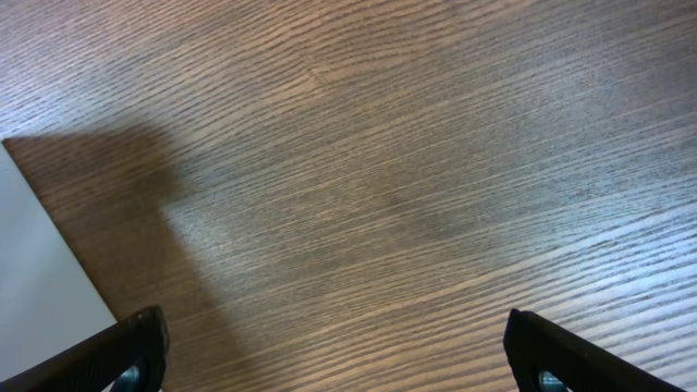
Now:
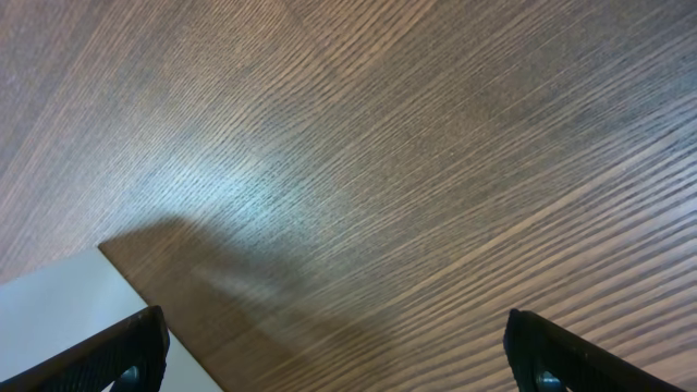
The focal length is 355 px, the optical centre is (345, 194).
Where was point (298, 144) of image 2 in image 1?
[379, 81]
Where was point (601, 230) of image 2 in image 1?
[664, 257]
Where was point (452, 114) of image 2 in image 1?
[568, 101]
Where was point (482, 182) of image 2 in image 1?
[572, 182]
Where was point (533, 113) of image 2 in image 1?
[646, 124]
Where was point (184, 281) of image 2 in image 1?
[143, 222]
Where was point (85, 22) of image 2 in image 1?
out of view
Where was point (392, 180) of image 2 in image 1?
[478, 155]
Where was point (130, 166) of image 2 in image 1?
[105, 37]
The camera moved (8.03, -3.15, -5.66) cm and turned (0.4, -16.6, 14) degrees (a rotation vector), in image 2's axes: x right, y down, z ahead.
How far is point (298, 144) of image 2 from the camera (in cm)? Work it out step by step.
Match in image 1: (379, 81)
Lens distortion: small
Corrected for the turn = (379, 81) rotated by (-0.4, 16.6, -14) degrees = (457, 59)
Parallax in x = 457 − 298 = 159 px
Pixels from centre = 457 − 345 = 112 px
Depth = (focal length × move right − pixels from centre × move ahead) ÷ parallax = (355 × 8.03 − 112 × (-5.66)) ÷ 159 = (2850.65 − (-633.92)) ÷ 159 = 3484.57 ÷ 159 = 21.9 cm
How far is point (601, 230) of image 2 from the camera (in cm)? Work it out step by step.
Match in image 1: (664, 257)
Lens distortion: small
Corrected for the turn = (664, 257) rotated by (-0.4, 16.6, -14) degrees = (936, 158)
Parallax in x = 936 − 601 = 335 px
Pixels from centre = 936 − 345 = 591 px
Depth = (focal length × move right − pixels from centre × move ahead) ÷ parallax = (355 × 8.03 − 591 × (-5.66)) ÷ 335 = (2850.65 − (-3345.06)) ÷ 335 = 6195.71 ÷ 335 = 18.5 cm
